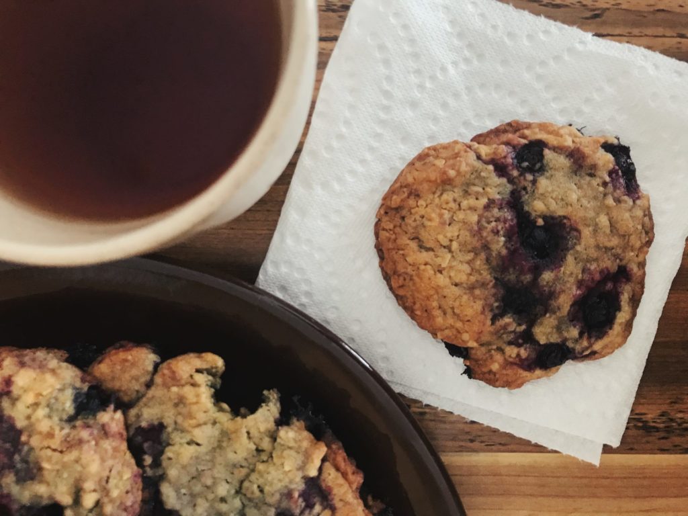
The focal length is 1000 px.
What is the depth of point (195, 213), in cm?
17.0
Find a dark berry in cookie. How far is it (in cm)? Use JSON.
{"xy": [600, 305], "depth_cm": 25.5}
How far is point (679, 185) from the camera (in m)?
0.263
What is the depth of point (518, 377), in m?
0.258
